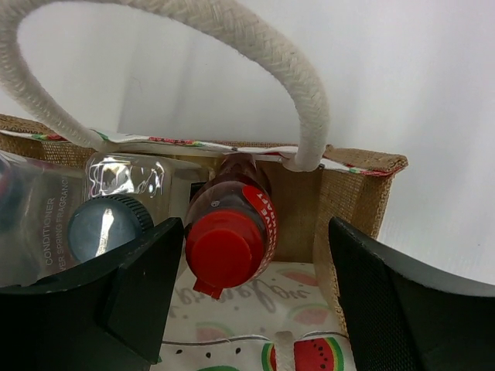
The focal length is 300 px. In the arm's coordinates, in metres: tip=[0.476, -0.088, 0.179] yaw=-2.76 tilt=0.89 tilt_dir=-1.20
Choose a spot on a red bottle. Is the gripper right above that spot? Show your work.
Red bottle: at (229, 236)
Where the gripper would land: (253, 224)
Gap right in the picture: about -0.008 m
Gap up in the picture: about 0.001 m
Picture right, in the arm's axes = (cos(yaw), sin(yaw)) = (cos(-2.76), sin(-2.76)) = (-0.928, -0.372)
Picture up, in the arm's axes = (-sin(yaw), cos(yaw)) = (0.372, -0.928)
Move = gap right * picture right + gap up * picture up = -0.008 * (-0.928, -0.372) + 0.001 * (0.372, -0.928) = (0.008, 0.002) m
Goal = tip + move = (0.476, -0.088) + (0.008, 0.002) = (0.484, -0.086) m
Distance to move = sqrt(0.008^2 + 0.002^2) = 0.008 m
Lined up (within 0.02 m)? 0.008 < 0.02, so yes
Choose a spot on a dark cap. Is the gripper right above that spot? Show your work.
Dark cap: at (105, 224)
Where the gripper would land: (253, 224)
Gap right in the picture: about -0.062 m
Gap up in the picture: about 0.002 m
Picture right, in the arm's axes = (cos(yaw), sin(yaw)) = (cos(-2.76), sin(-2.76)) = (-0.928, -0.372)
Picture up, in the arm's axes = (-sin(yaw), cos(yaw)) = (0.372, -0.928)
Move = gap right * picture right + gap up * picture up = -0.062 * (-0.928, -0.372) + 0.002 * (0.372, -0.928) = (0.058, 0.021) m
Goal = tip + move = (0.476, -0.088) + (0.058, 0.021) = (0.534, -0.067) m
Distance to move = sqrt(0.058^2 + 0.021^2) = 0.062 m
Lined up (within 0.02 m)? 0.062 >= 0.02, so no
